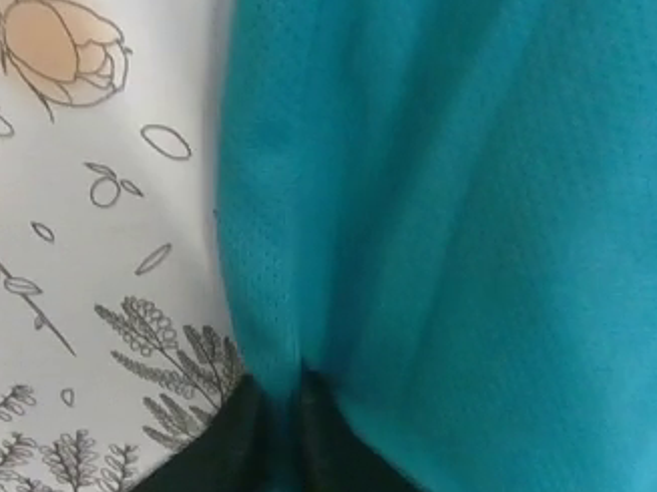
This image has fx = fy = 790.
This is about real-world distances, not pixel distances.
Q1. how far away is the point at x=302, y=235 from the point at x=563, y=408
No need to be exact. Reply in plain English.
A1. It's about 57 mm.

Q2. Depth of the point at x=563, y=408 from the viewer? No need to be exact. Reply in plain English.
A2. About 141 mm.

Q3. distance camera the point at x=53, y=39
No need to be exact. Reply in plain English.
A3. 117 mm.

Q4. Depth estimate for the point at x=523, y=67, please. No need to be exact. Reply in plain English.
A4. Looks like 120 mm.

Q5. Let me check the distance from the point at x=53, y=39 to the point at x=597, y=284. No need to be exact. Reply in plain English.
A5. That's roughly 95 mm.

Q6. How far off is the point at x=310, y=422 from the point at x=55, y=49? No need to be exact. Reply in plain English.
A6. 68 mm or so.

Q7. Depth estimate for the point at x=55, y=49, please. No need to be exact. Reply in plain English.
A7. Maybe 118 mm.

